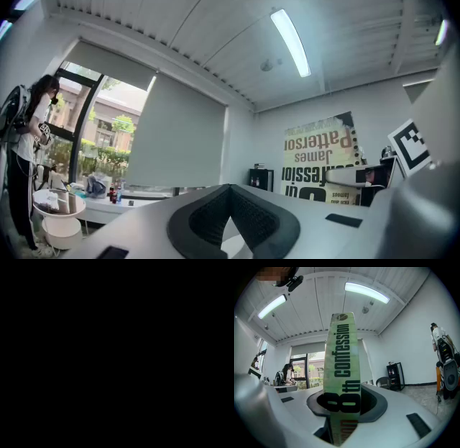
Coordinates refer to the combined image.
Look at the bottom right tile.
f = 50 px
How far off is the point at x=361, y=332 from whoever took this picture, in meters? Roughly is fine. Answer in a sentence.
The point at x=361, y=332 has a depth from the camera of 2.33 meters.
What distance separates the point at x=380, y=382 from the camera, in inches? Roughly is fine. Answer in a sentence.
The camera is separated from the point at x=380, y=382 by 68 inches.
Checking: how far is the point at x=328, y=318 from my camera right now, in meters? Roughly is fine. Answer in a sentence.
The point at x=328, y=318 appears at a camera distance of 1.55 meters.
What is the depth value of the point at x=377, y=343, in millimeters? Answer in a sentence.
The point at x=377, y=343 sits 2446 millimeters from the camera.
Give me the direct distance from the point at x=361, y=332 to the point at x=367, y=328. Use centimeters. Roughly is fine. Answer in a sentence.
The direct distance between the point at x=361, y=332 and the point at x=367, y=328 works out to 42 centimeters.
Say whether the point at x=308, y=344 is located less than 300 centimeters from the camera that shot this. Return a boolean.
true
